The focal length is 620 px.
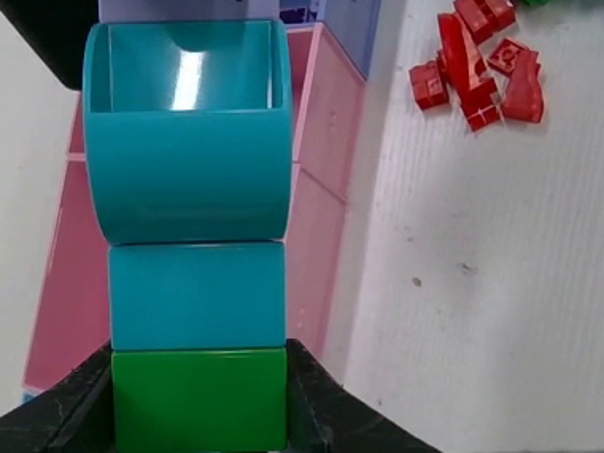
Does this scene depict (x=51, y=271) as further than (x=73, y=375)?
Yes

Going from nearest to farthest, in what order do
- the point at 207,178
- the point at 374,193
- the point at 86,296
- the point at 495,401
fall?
the point at 207,178, the point at 495,401, the point at 374,193, the point at 86,296

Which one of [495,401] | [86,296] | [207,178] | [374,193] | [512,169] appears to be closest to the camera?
[207,178]

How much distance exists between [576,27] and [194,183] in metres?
0.316

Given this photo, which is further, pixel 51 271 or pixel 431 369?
pixel 51 271

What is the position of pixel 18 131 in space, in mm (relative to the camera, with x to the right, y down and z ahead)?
(-245, -83, 520)

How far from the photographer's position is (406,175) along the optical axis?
37.2 centimetres

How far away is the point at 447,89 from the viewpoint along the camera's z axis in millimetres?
372

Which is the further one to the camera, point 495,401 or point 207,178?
point 495,401

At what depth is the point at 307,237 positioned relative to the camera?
0.333m

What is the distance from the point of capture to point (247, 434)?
4.36 inches

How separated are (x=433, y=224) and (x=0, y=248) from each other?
355 mm

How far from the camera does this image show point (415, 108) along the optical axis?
380 mm

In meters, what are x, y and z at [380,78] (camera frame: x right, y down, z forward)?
(0.046, -0.089, 0.393)

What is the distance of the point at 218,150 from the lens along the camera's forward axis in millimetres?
98

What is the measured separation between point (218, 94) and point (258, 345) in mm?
44

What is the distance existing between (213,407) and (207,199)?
0.038 metres

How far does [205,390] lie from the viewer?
109 millimetres

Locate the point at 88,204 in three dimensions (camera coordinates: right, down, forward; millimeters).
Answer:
(-142, -15, 403)

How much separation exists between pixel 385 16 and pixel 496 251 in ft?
0.532

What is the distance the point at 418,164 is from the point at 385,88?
2.13 inches

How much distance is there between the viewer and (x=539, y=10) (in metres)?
0.364

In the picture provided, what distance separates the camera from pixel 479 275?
1.126ft
